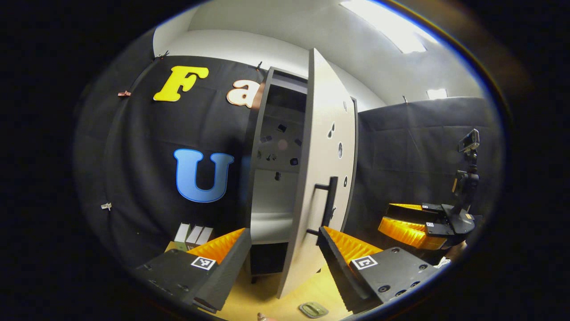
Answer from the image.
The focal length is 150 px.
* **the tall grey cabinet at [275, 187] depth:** 69.6 cm
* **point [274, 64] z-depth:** 100.1 cm
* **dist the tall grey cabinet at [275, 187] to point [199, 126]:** 56.6 cm
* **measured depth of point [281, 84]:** 40.7 cm
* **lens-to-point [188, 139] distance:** 63.8 cm
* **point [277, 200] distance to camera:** 69.6 cm
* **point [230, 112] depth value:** 76.1 cm
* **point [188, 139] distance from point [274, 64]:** 101.7 cm
